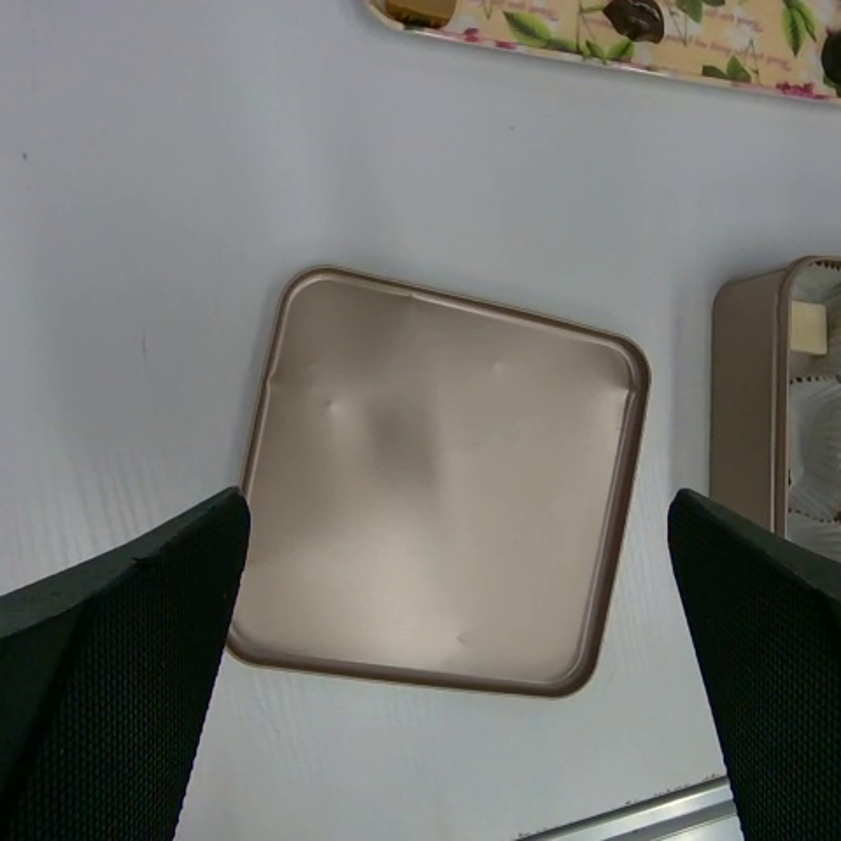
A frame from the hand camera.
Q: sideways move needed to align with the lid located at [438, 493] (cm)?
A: left: 1.2
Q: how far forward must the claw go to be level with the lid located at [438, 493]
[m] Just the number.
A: 0.108
